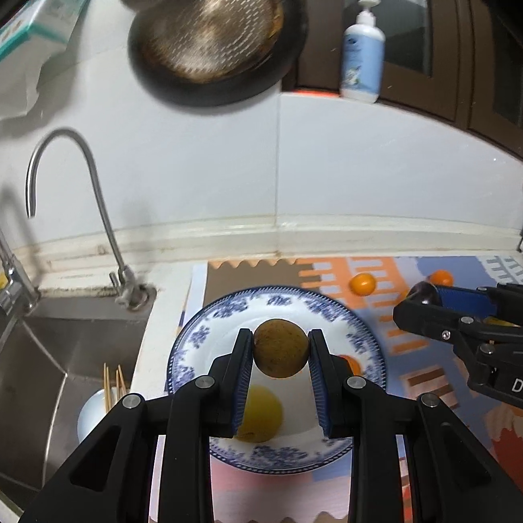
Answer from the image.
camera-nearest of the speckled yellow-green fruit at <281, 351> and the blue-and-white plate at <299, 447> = speckled yellow-green fruit
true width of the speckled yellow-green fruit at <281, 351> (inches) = 0.9
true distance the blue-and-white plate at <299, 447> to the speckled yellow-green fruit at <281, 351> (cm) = 12.7
